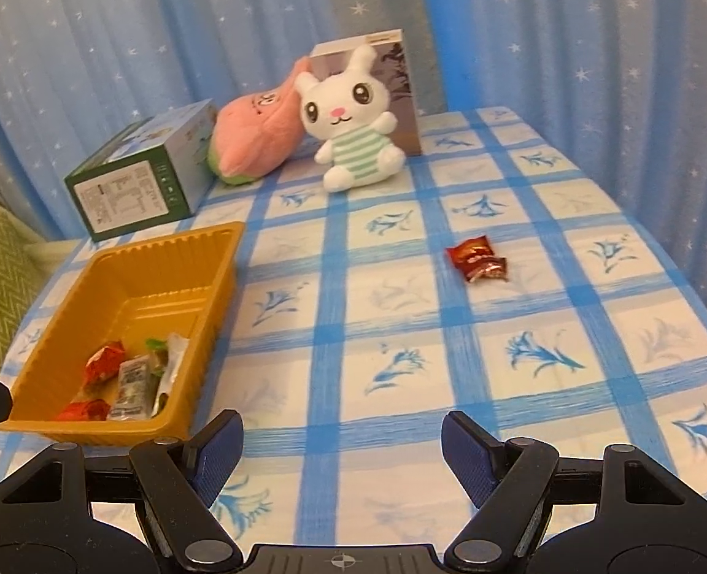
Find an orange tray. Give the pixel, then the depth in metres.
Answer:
[197,254], 0.499 metres

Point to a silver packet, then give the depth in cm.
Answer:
[132,386], 38.0 cm

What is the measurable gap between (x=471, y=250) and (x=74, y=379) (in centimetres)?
43.7

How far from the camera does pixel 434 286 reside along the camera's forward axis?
1.441 feet

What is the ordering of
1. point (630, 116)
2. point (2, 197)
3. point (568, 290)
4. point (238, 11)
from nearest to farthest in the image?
point (568, 290)
point (630, 116)
point (238, 11)
point (2, 197)

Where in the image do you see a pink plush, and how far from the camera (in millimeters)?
[258, 137], 660 millimeters

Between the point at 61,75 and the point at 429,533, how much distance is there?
51.57 inches

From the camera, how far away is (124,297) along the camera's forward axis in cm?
52.8

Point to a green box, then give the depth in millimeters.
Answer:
(142, 174), 627 millimeters

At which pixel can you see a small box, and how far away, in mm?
(399, 70), 595 mm

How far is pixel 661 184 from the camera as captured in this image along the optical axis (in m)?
0.79

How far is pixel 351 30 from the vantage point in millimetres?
727

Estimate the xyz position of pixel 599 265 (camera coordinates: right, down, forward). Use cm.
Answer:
(24.4, -2.4, 41.0)

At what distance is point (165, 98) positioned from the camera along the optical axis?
0.92m

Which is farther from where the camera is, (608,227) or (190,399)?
(608,227)

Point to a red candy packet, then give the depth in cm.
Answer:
(477, 260), 43.6 cm

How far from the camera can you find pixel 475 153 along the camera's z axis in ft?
2.11

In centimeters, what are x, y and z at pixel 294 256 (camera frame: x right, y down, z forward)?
(-6.8, -3.5, 52.5)

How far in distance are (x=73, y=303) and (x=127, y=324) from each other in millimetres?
71

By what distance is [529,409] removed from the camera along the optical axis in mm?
312

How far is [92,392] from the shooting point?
1.357ft

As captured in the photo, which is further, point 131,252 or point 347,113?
point 347,113

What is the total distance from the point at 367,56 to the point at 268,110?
0.609ft
